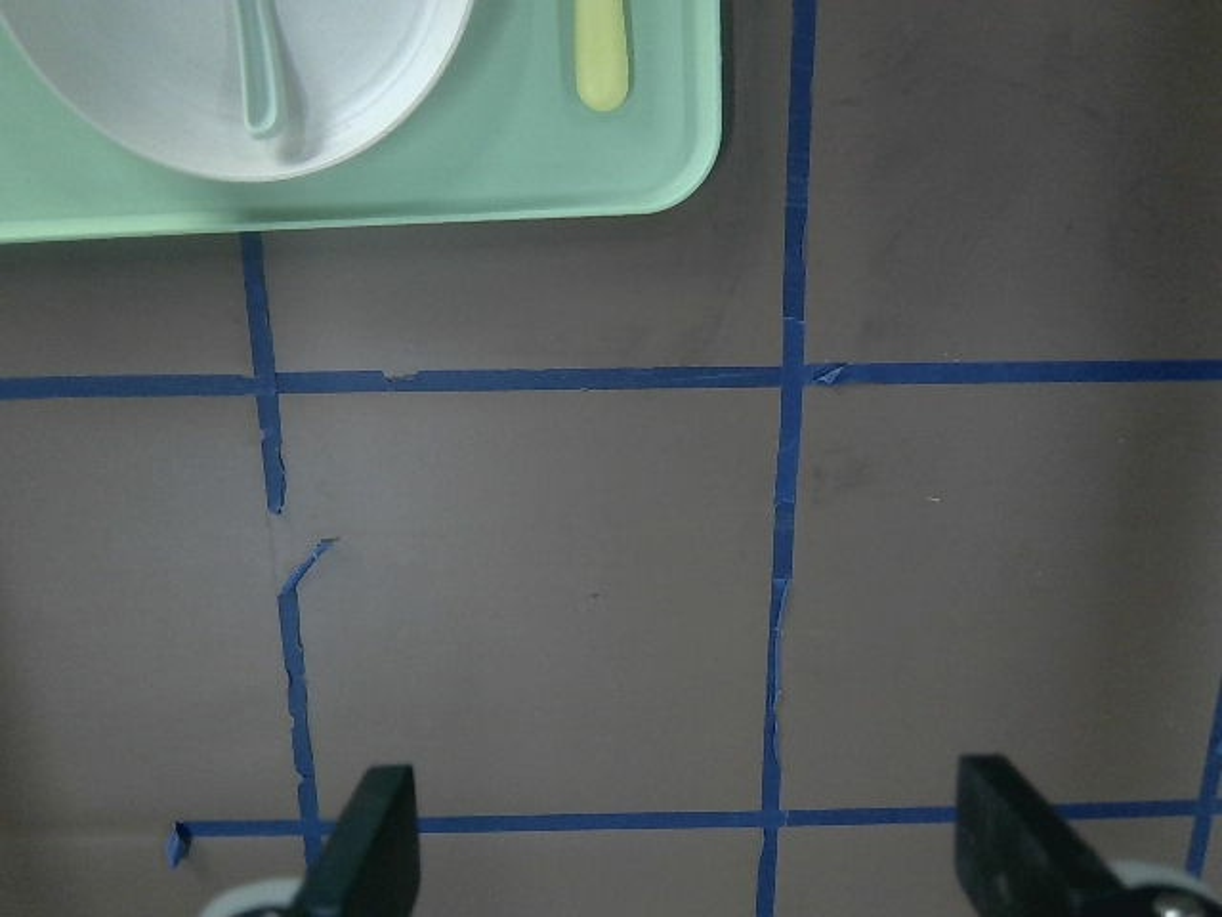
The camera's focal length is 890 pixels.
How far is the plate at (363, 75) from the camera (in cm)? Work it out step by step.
Physical size ~ 15.2 cm
Edges: (50, 90), (428, 90)
Size in pixels = 428 - 50 = 378 px
Depth = focal length * physical size / size in pixels = 890 * 15.2 / 378 = 35.8 cm
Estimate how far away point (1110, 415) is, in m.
0.419
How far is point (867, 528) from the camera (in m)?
0.431
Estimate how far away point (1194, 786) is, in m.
0.472
